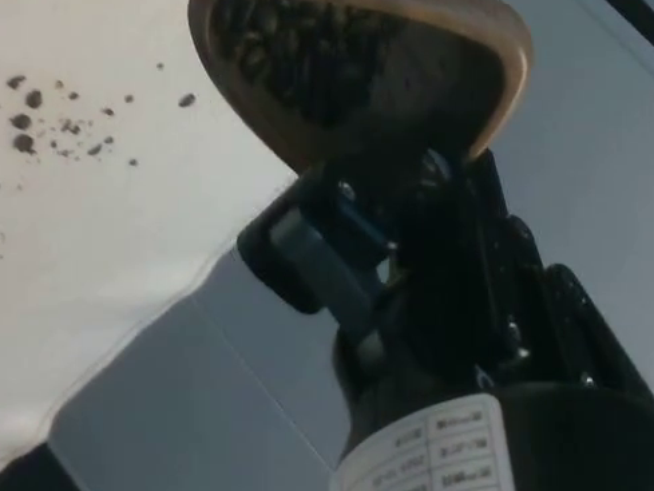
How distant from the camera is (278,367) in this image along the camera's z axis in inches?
55.46

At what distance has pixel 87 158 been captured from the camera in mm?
470

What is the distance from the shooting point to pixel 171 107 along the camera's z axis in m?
0.49

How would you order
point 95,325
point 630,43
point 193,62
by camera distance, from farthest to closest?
1. point 630,43
2. point 95,325
3. point 193,62

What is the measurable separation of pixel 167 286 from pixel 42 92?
0.33 m

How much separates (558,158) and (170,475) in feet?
2.89

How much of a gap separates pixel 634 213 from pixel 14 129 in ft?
3.47

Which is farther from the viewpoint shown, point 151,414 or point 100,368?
point 151,414

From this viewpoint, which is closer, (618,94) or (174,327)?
(618,94)

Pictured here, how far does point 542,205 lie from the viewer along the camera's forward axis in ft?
4.28

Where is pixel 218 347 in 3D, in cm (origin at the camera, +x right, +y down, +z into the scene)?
(-19.3, 18.1, 144.5)

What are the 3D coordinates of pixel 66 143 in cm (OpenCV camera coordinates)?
(-14.0, -5.5, 44.5)

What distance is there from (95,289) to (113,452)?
1.00 meters

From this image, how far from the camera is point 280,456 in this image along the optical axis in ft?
4.63

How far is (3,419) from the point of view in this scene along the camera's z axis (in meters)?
0.70

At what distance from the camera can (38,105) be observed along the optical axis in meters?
0.40

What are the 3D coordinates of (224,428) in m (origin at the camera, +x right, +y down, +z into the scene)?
(-0.184, 0.328, 1.448)

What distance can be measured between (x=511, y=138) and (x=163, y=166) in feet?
2.91

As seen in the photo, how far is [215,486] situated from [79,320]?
2.926 ft

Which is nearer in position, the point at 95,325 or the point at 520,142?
the point at 95,325

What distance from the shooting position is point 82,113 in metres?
0.43

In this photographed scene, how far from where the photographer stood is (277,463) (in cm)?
141.4

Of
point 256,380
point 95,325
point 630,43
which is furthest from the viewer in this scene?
point 256,380
